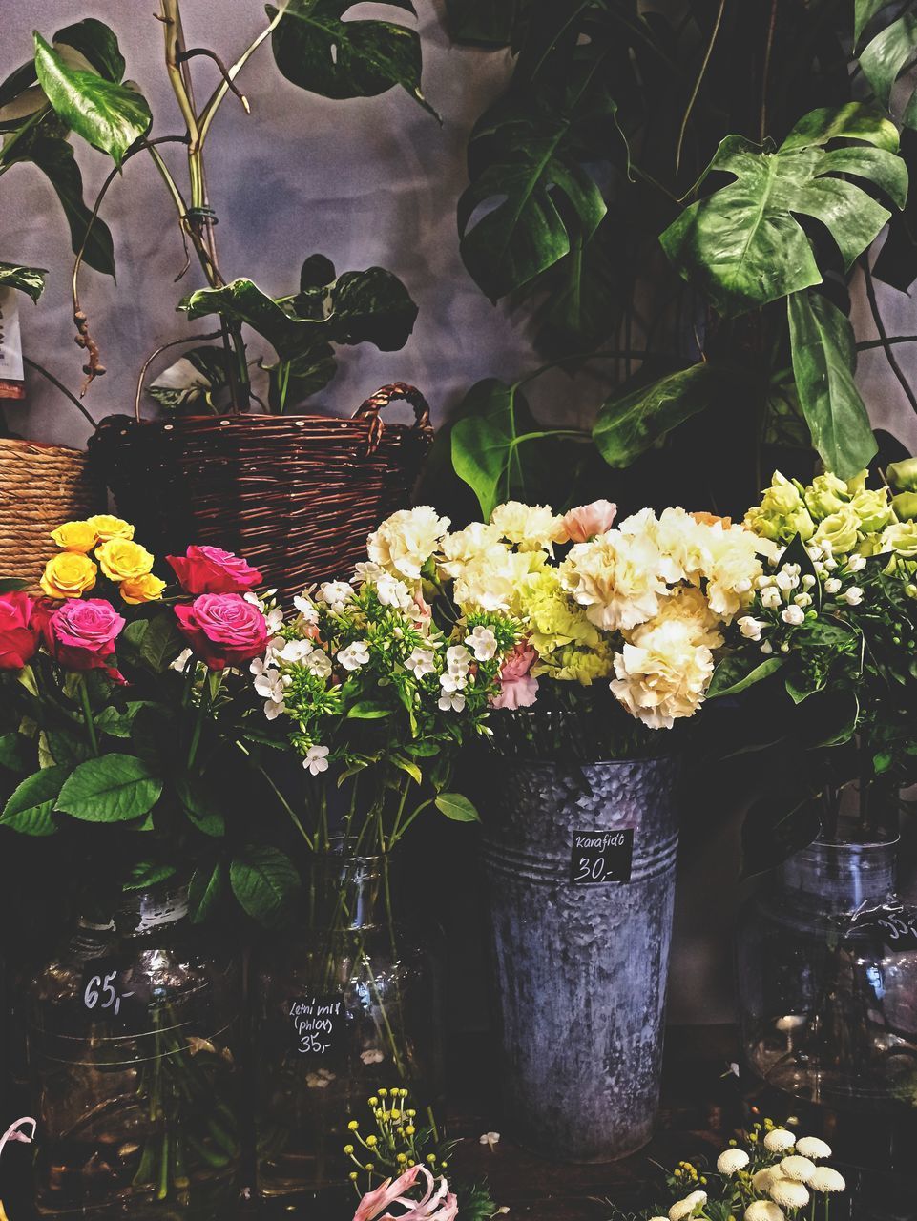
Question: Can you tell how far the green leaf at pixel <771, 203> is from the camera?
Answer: approx. 1112 mm

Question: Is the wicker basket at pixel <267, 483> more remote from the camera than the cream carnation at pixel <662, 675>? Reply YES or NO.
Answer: YES

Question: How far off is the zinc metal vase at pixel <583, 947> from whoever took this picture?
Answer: approx. 1106 mm

